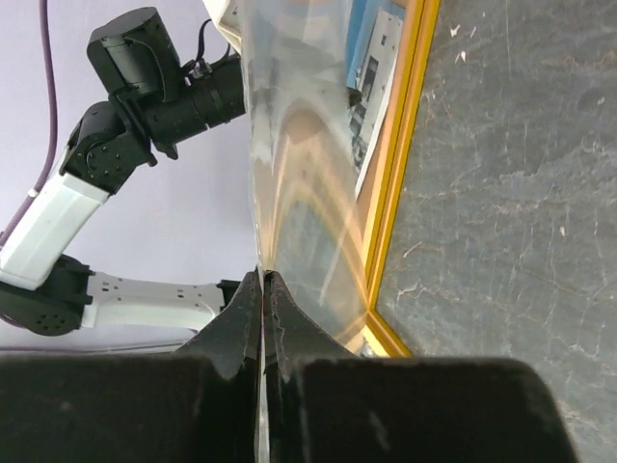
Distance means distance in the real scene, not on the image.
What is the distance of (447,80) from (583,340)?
217mm

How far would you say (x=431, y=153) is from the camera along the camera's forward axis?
37.9cm

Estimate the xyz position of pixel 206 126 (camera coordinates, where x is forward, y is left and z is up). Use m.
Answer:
(0.412, 0.103, 0.105)

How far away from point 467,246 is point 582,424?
0.136 meters

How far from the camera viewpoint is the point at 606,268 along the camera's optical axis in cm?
24.3

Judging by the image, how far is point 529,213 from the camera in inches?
11.32

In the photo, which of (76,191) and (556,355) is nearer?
(556,355)

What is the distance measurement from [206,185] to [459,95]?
656 millimetres

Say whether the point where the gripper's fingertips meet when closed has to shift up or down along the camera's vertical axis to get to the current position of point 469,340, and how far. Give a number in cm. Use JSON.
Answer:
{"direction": "down", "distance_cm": 6.9}

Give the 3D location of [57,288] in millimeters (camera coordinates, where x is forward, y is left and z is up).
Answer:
(503, 322, -74)

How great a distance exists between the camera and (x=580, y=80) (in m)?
0.252

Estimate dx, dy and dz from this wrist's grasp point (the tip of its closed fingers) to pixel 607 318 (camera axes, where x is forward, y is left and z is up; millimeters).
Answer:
(95, -179, -31)

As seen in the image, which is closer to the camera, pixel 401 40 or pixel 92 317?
pixel 401 40

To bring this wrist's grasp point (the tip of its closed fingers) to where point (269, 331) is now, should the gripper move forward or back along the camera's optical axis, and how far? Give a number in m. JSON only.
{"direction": "back", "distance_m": 0.056}

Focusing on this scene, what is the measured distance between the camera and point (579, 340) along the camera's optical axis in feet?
0.846

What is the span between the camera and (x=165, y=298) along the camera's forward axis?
1.935ft

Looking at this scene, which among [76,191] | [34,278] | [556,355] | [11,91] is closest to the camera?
[556,355]

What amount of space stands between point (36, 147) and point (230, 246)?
45.1 cm

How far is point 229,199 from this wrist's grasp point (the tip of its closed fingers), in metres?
0.805

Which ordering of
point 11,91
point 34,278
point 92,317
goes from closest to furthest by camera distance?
point 34,278
point 92,317
point 11,91

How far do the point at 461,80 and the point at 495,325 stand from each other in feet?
0.625

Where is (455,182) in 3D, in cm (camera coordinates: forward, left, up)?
(35.2, -11.8, 4.0)

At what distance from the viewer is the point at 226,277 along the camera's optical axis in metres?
0.990

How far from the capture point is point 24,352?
0.868 metres

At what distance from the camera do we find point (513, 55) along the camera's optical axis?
0.295 m

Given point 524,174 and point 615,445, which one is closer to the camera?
point 615,445

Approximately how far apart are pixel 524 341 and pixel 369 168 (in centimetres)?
23.3
